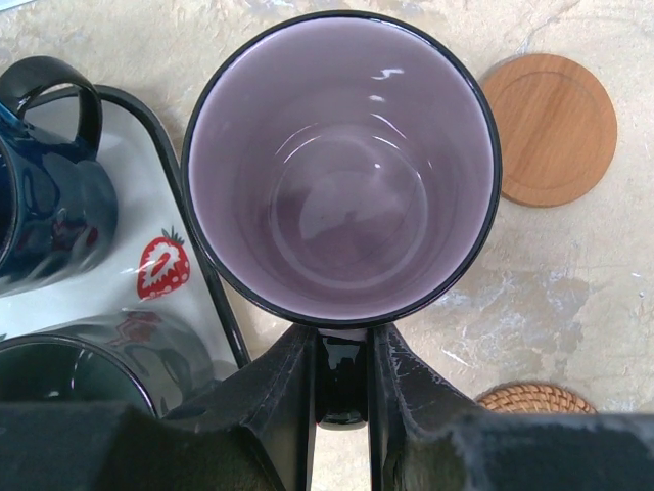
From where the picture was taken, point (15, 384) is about 21.2 centimeters away.
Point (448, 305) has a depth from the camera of 26.0 centimeters.
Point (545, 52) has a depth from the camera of 25.3 centimeters.
